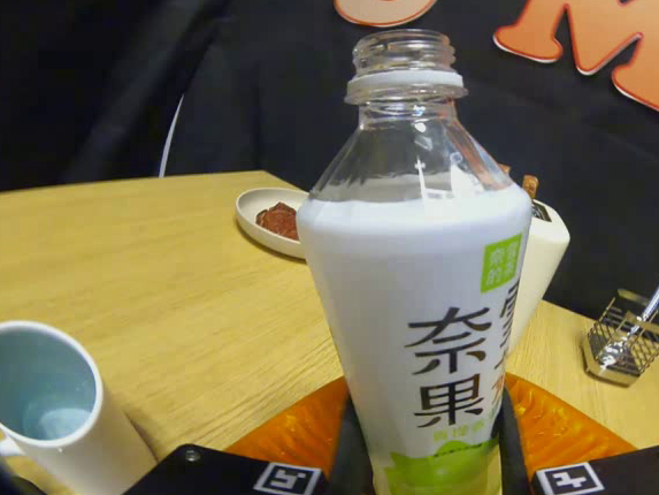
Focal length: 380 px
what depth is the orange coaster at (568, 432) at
Maybe 8.1cm.
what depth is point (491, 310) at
Maybe 7.6cm.
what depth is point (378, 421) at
Maybe 9.8cm.
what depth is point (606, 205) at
Maybe 46.1cm.
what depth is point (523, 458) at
Maybe 7.5cm.
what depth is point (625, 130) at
Maybe 41.5cm.
